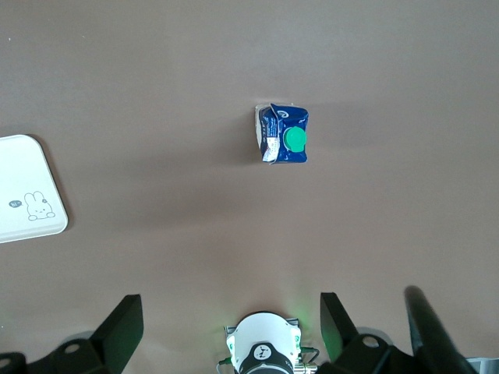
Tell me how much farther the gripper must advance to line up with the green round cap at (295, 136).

0.269 meters

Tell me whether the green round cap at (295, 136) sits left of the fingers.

No

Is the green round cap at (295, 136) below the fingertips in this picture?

No

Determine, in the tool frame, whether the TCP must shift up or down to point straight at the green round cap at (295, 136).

Up

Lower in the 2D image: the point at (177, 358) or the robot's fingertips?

The point at (177, 358)

